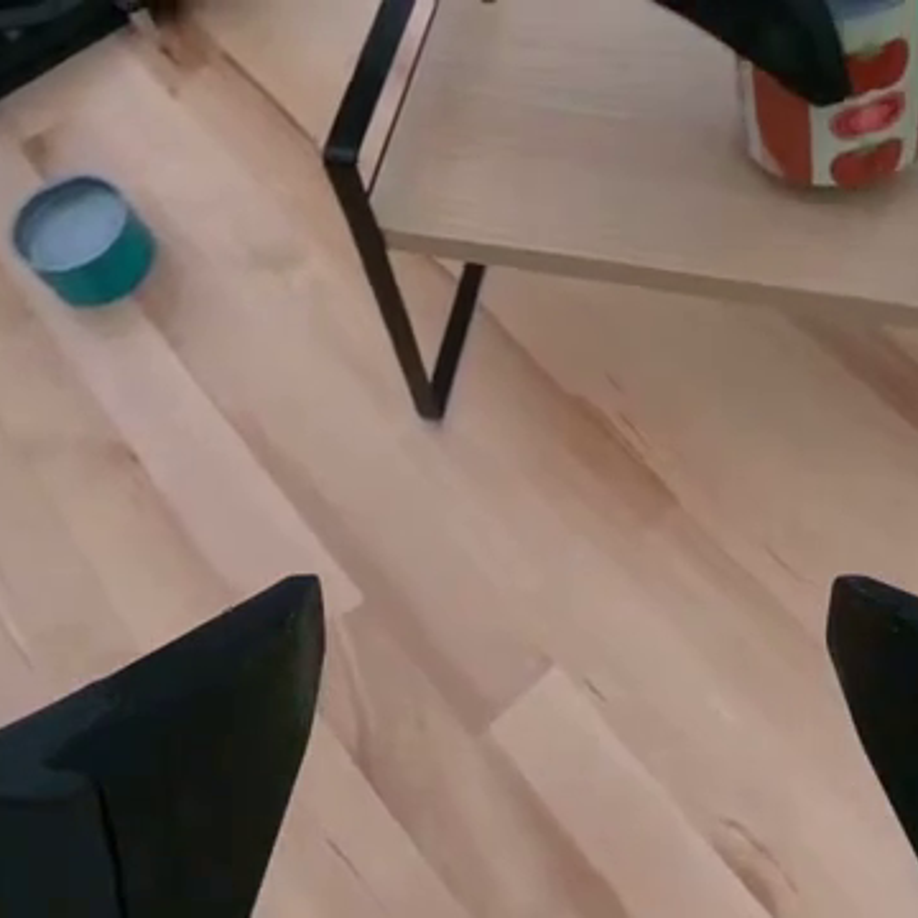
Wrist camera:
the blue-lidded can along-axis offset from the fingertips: 355 mm
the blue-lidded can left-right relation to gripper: left
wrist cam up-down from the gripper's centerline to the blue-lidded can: 12 mm up
